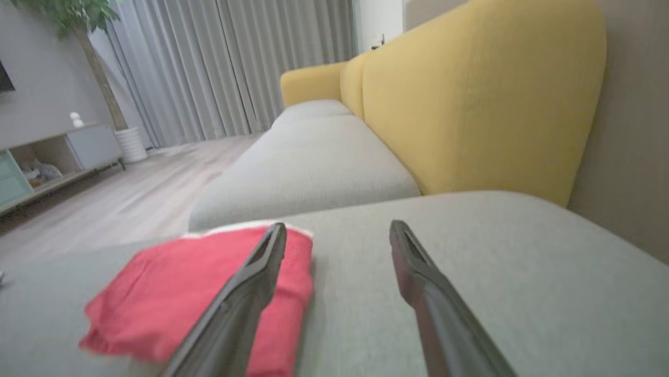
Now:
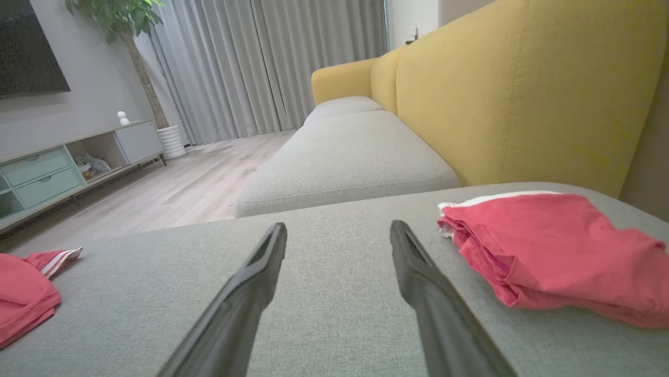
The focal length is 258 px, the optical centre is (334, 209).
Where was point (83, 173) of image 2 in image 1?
[31, 180]
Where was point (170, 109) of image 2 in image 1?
[130, 110]
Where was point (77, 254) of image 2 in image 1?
[1, 280]
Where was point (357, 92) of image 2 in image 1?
[326, 95]
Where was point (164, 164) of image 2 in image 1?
[123, 169]
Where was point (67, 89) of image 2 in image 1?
[11, 88]
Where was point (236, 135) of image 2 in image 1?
[203, 137]
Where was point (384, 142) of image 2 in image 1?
[347, 149]
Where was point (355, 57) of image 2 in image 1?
[324, 58]
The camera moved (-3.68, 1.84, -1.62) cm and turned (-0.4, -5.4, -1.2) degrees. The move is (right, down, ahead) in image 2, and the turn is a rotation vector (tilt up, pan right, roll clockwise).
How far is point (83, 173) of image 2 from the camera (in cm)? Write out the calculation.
Match in image 1: (31, 180)
Lens distortion: too large to triangulate
Depth ≈ 203.5 cm
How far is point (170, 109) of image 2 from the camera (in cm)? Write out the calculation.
Match in image 1: (130, 110)
Lens distortion: small
Corrected for the turn = (130, 110) rotated by (0.4, 5.4, 1.2) degrees = (168, 111)
Shift in x = 168 - 170 = -2 px, too small to triangulate
Depth ≈ 336.6 cm
